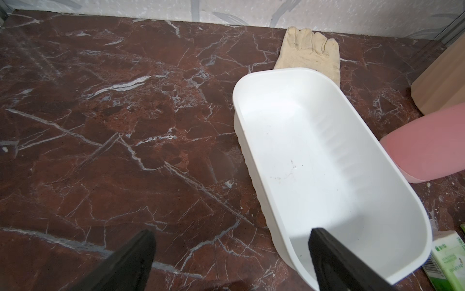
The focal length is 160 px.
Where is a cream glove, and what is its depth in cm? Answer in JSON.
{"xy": [309, 50], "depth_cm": 37.4}
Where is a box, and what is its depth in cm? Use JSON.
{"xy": [314, 150], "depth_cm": 25.7}
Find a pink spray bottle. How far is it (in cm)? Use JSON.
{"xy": [423, 146], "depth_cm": 22.4}
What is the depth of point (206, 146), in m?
0.240
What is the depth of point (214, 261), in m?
0.180
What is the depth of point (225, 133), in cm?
25.5
